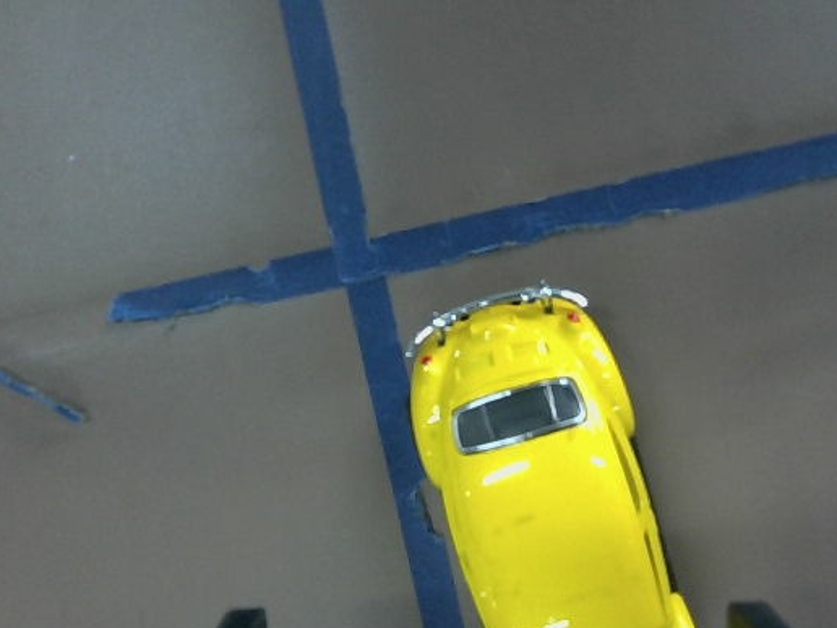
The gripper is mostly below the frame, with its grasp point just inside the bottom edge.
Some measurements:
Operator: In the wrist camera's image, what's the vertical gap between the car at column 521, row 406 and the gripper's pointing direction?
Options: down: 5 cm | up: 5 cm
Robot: up: 5 cm
